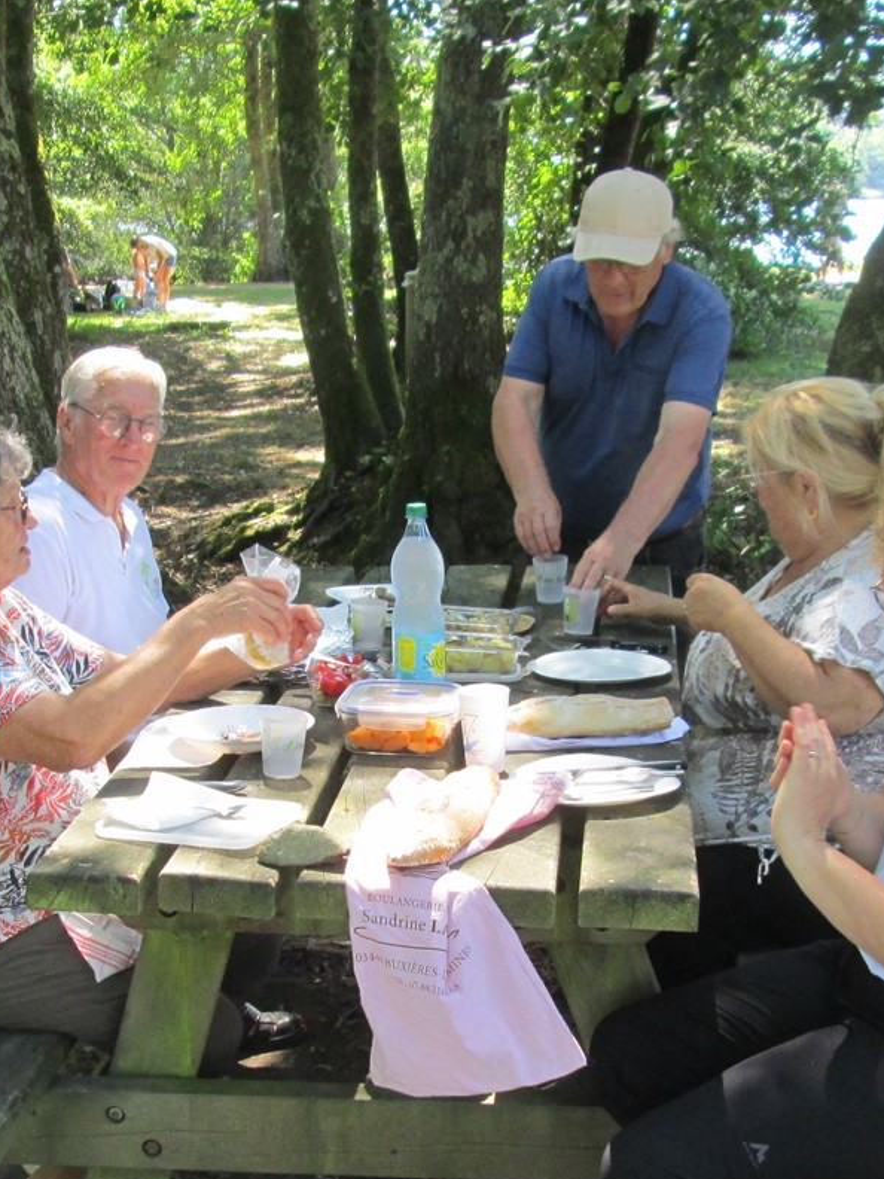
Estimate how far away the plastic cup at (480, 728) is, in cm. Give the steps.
Edges: (496, 684), (496, 773)
Actual size: about 16.7 cm
Size in pixels = 773 - 684 = 89 px
Focal length: about 1620 px
Distance = focal length * actual size / size in pixels = 1620 * 16.7 / 89 = 304.0 cm
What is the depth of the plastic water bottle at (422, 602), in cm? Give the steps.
Edges: (416, 501), (419, 680)
Actual size: about 36.7 cm
Size in pixels = sqrt((419 - 416)^2 + (680 - 501)^2) = 179 px
Distance = focal length * actual size / size in pixels = 1620 * 36.7 / 179 = 332.1 cm
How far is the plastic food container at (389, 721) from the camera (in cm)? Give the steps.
Edges: (334, 710), (459, 714)
Actual size: about 22.8 cm
Size in pixels = sqrt((459 - 334)^2 + (714 - 710)^2) = 125 px
Distance = focal length * actual size / size in pixels = 1620 * 22.8 / 125 = 295.5 cm
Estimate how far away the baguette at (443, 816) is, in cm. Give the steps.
Edges: (389, 787), (500, 787)
Actual size: about 17.0 cm
Size in pixels = 500 - 389 = 111 px
Distance = focal length * actual size / size in pixels = 1620 * 17.0 / 111 = 248.1 cm
